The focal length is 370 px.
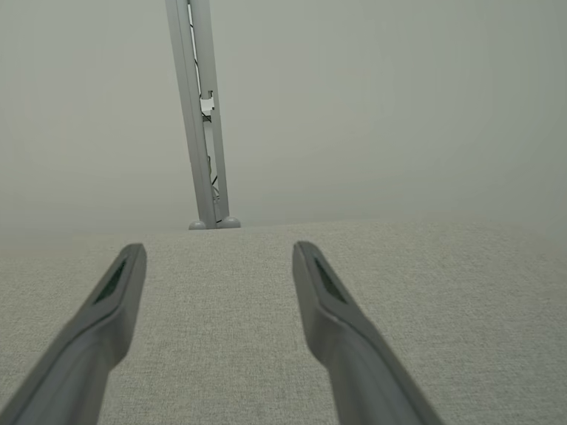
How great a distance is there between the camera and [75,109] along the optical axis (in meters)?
0.64

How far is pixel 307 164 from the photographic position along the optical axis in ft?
2.45

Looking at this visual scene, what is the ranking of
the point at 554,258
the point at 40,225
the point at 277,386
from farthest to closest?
the point at 40,225
the point at 554,258
the point at 277,386

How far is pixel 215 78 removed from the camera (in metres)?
0.66

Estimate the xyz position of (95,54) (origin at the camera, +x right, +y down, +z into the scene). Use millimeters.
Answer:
(-336, -288, 611)

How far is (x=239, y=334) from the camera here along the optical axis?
28.6 centimetres

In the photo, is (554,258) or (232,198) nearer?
(554,258)

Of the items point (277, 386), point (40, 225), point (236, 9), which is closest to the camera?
point (277, 386)

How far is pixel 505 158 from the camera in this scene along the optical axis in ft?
2.55

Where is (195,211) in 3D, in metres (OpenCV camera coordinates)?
(-0.187, -0.003, 0.760)

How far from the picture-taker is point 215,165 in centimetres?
73.1

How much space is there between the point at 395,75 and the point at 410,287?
46.6cm

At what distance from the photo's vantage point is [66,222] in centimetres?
73.4

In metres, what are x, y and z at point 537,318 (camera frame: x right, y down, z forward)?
(0.198, 0.084, 0.323)

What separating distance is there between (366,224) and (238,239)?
0.16 metres

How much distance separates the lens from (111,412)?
21.8 centimetres

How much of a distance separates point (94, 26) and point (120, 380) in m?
0.61

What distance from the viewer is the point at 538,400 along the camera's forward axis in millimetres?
252

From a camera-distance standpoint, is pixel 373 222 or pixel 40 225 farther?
pixel 40 225

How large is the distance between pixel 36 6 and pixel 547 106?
92.4 cm

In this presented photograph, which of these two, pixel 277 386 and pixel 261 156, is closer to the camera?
pixel 277 386

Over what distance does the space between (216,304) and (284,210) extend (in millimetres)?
478
